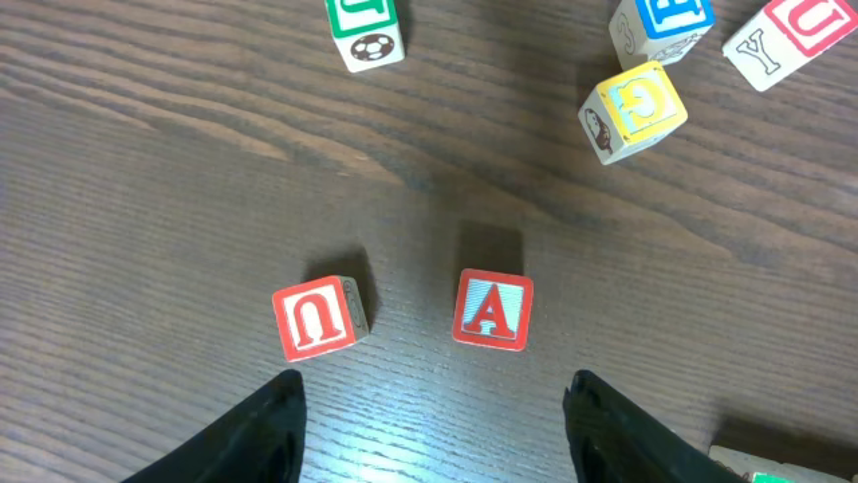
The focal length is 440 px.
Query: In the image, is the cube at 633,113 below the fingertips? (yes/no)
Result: No.
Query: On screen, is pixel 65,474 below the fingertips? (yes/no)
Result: Yes.
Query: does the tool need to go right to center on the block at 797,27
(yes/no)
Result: Yes.
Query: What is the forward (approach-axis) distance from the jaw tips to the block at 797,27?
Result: 13.5 centimeters.
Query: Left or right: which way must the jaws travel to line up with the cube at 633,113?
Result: Right.
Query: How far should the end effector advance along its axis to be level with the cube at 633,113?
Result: 11.8 centimeters.
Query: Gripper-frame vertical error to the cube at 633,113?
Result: Up by 4.0 centimeters.
